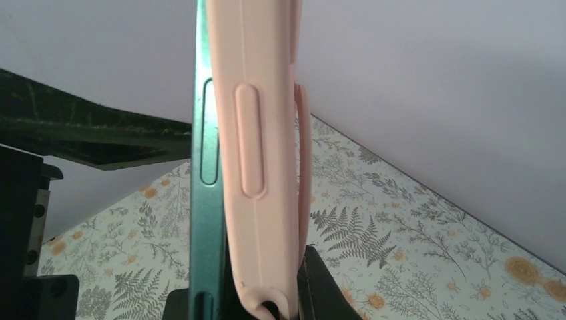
measured depth of the point at (90, 131) ... 8.9cm
est. distance the point at (209, 278) to the point at (137, 73) ... 64.3cm
the point at (466, 201) depth from viewpoint ... 47.5cm
viewer distance to the point at (137, 73) ... 59.1cm
distance camera to the point at (209, 278) ... 5.6cm
